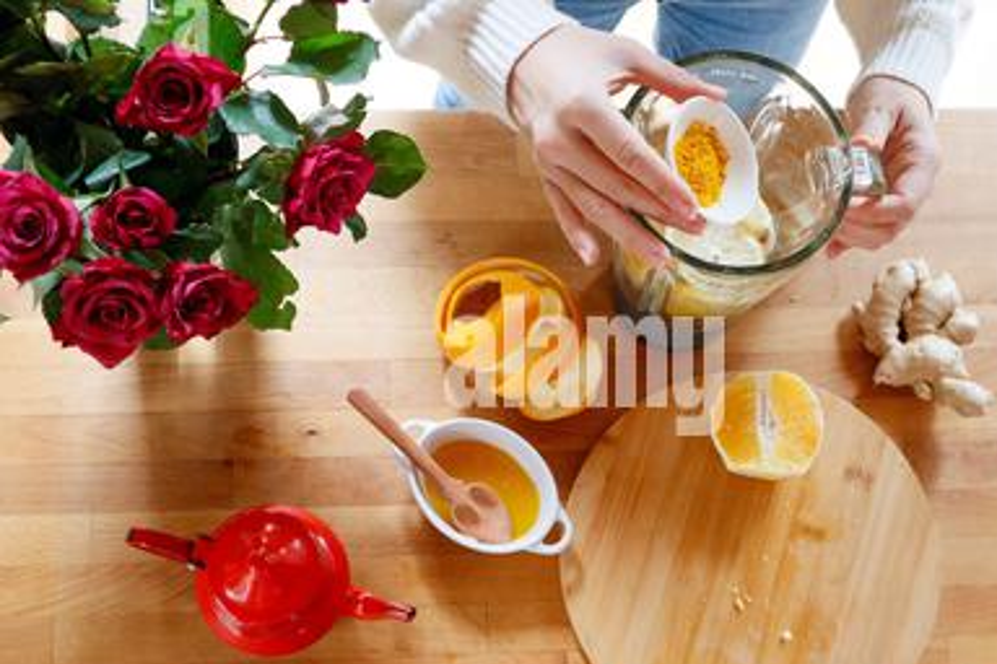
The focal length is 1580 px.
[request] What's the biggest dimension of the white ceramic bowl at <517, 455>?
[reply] 0.140 m
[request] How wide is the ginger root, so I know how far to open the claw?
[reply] 0.083 m
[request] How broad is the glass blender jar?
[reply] 0.156 m
